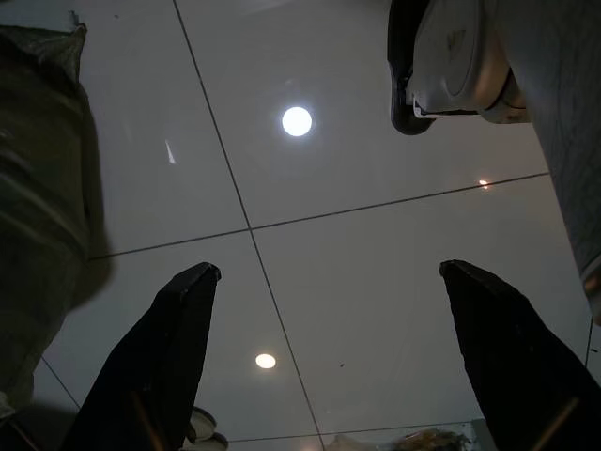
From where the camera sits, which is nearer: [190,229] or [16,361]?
[16,361]

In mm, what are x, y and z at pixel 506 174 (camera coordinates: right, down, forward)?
(330, -77, 608)

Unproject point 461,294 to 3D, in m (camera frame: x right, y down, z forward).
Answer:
(0.042, 0.019, 0.100)

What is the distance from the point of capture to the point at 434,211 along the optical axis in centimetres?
65.1

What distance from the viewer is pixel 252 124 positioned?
608 millimetres

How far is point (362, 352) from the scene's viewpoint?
816 millimetres

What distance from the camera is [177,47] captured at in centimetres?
56.3

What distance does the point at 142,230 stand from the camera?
710 mm

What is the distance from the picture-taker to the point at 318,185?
64.7cm

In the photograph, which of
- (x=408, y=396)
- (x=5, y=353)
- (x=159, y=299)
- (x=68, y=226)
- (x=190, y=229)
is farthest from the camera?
(x=408, y=396)

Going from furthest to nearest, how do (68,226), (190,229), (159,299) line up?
(190,229)
(68,226)
(159,299)

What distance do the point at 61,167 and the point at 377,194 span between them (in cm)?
49.5

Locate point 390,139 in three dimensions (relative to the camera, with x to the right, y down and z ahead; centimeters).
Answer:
(14.0, -13.1, 60.3)

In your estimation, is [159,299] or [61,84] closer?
[159,299]

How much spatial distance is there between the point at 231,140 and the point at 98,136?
22.5 centimetres

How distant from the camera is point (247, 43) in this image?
1.824 feet

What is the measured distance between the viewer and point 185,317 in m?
0.081

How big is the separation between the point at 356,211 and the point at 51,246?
1.592 ft

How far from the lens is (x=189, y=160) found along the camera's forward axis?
0.642 meters

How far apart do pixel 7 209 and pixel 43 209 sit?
48mm

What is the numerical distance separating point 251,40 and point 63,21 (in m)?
0.276

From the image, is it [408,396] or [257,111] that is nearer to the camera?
[257,111]

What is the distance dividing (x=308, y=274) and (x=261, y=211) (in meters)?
0.156
